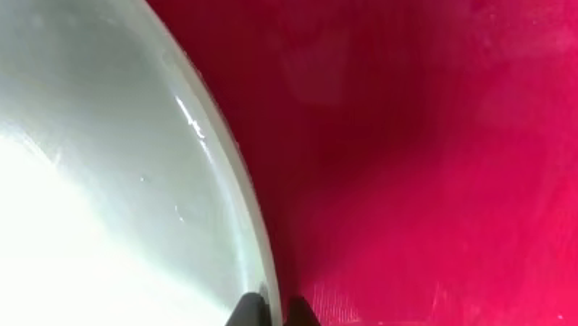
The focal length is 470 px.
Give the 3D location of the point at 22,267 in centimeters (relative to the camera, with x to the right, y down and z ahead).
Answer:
(-6.4, 2.5, 11.2)

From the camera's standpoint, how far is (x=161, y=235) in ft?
0.338

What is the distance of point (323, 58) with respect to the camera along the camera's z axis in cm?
8.6

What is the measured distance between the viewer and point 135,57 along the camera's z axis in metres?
0.093

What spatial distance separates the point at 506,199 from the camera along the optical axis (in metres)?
0.088

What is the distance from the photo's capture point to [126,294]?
0.356ft

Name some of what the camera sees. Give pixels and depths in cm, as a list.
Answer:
- pale mint round plate [3,177]: 10.6 cm
- red plastic tray [510,105]: 8.3 cm

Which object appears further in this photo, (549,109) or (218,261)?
(218,261)

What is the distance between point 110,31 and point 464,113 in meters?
0.070

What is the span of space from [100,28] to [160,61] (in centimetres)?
1.4

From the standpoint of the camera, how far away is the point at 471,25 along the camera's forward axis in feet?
0.262

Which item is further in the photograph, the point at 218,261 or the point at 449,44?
the point at 218,261

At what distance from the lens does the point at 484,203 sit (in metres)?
0.089

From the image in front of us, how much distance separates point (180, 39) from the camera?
91 millimetres

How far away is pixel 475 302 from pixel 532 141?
34 millimetres

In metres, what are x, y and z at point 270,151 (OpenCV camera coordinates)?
(-0.004, -0.002, 0.095)

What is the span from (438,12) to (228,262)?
0.212ft
